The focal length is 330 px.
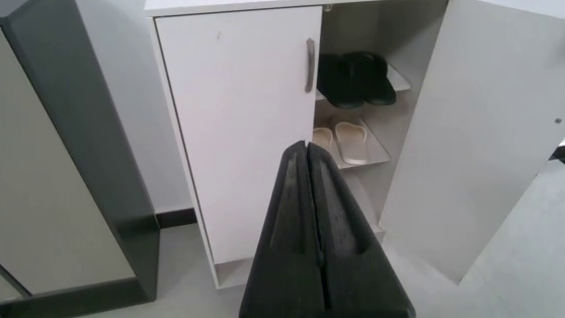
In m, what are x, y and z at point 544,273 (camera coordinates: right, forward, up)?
(0.783, 0.977, -0.344)

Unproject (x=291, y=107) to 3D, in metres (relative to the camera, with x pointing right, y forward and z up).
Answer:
(0.015, 0.586, 0.090)

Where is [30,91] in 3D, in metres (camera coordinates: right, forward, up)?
(-0.357, 0.465, 0.096)

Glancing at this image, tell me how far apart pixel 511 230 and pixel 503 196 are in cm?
55.7

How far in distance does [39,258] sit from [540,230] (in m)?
1.408

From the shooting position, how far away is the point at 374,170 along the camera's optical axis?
2.961 ft

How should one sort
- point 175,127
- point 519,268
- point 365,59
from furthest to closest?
1. point 519,268
2. point 365,59
3. point 175,127

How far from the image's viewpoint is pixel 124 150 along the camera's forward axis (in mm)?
809

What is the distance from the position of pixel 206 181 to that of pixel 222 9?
0.319 metres

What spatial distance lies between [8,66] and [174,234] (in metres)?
0.687

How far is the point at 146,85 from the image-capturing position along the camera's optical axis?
0.767 m

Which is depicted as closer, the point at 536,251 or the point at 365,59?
the point at 365,59

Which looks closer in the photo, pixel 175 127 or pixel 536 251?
pixel 175 127

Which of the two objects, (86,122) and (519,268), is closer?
(86,122)

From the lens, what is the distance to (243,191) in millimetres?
688

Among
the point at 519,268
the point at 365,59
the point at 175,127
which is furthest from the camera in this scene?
the point at 519,268

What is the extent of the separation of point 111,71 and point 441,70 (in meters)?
0.683

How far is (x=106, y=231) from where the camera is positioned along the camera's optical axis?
66.8cm

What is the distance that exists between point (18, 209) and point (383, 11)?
33.10 inches

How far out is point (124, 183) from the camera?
2.538ft

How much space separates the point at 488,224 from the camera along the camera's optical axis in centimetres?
68.5

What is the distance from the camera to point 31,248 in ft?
2.121

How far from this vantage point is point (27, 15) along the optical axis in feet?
1.506
